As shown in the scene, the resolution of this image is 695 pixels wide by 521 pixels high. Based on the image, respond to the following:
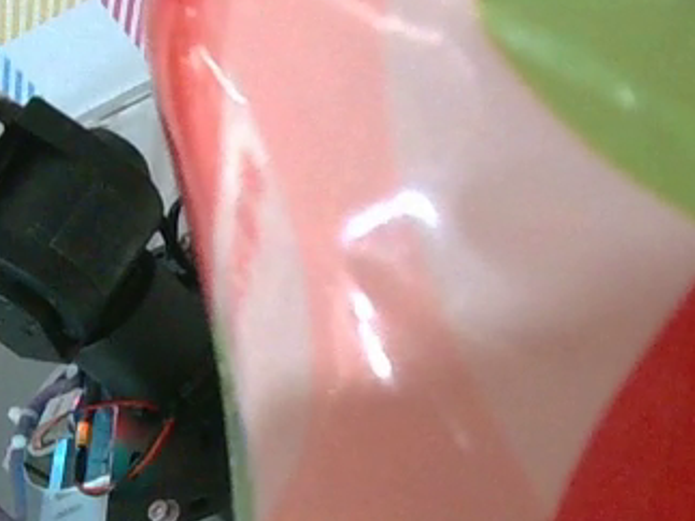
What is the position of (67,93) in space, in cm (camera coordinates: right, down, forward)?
(-21.4, -12.7, 69.3)

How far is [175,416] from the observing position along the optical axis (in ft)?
1.355

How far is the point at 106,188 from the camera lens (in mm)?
357

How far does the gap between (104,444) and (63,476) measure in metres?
0.030

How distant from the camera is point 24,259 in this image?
13.16 inches

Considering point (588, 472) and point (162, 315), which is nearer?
point (588, 472)

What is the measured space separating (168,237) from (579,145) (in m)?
0.464

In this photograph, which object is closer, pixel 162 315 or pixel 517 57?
pixel 517 57

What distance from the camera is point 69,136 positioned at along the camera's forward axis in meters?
0.355

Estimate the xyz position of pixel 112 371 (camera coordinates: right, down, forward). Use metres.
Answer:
(-0.107, 0.052, 0.400)

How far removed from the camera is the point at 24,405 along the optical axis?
1.635ft

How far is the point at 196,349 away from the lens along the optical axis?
16.27 inches

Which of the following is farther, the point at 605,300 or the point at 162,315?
the point at 162,315

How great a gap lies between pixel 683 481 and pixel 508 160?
0.076 ft

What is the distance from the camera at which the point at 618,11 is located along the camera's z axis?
0.052m

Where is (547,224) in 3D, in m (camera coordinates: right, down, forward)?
(0.013, -0.002, 0.053)

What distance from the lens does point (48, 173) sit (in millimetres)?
349

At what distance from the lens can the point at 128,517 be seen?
38.9 cm
